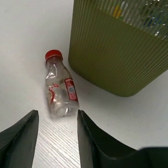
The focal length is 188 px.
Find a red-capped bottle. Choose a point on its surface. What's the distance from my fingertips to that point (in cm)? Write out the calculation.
Where the fingertips would meet: at (57, 114), depth: about 14.9 cm
Red-capped bottle: at (60, 88), depth: about 38.1 cm
Forward = object depth - fingertip depth = 38.1 - 14.9 = 23.2 cm
Right of the fingertips: about -0.3 cm
Down from the fingertips: about -2.7 cm
Distance = sqrt(forward^2 + right^2 + down^2) = sqrt(23.2^2 + (-0.3)^2 + (-2.7)^2) = 23.4 cm
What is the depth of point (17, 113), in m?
0.39
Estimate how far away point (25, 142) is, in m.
0.10
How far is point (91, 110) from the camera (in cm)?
41.2
